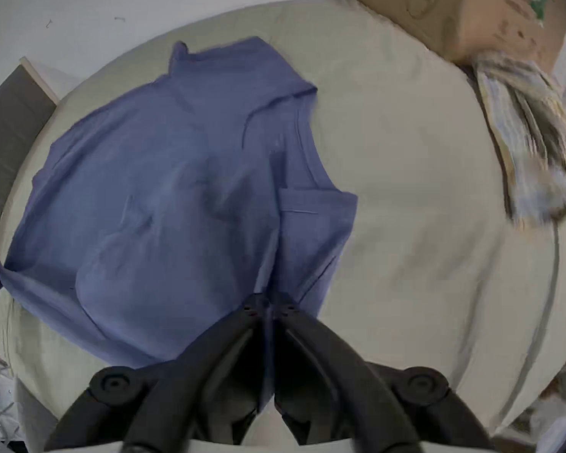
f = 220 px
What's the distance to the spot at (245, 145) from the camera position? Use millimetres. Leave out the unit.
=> 209
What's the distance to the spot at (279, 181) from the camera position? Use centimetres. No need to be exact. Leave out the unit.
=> 19
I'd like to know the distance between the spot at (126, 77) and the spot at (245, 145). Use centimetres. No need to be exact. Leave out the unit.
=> 54
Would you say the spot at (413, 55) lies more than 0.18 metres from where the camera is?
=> yep
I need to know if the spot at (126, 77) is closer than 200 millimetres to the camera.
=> nope
